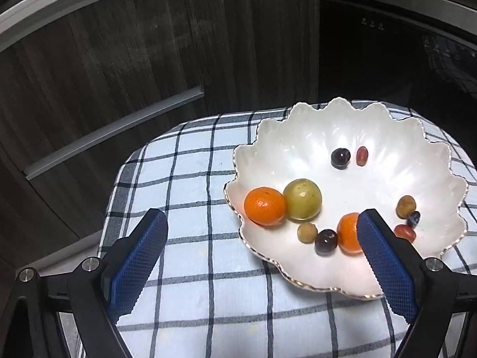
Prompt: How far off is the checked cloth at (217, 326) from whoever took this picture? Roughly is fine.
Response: Roughly 0.21 m from the viewpoint.

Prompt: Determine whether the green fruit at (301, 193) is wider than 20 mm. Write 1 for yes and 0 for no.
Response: 1

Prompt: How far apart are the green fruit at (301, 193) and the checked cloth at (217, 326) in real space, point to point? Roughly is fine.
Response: Straight line: 0.17 m.

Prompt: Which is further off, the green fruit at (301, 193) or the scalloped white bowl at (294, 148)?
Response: I think the scalloped white bowl.

